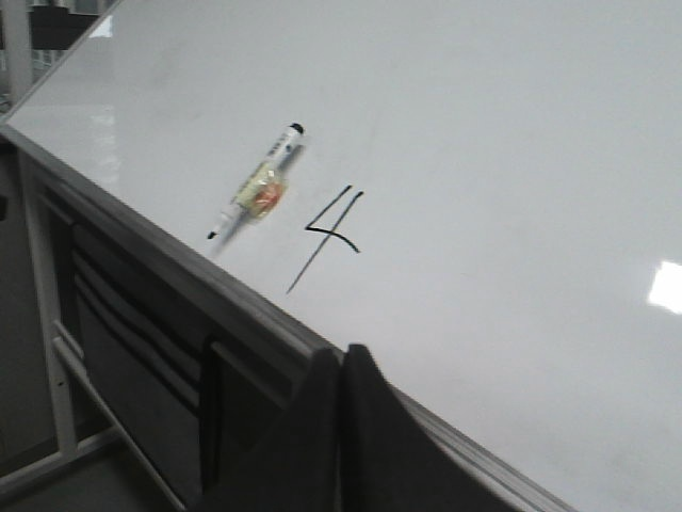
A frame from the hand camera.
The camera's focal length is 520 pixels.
[INFO] estimated 3D distance, the spot at 50,155 to the spot at 463,234 (cm): 62.2
[INFO] Euclidean the spot at 638,45–the spot at 514,350 (cm): 23.6
[INFO] more distant: the spot at 617,458 or the spot at 638,45: spot at 638,45
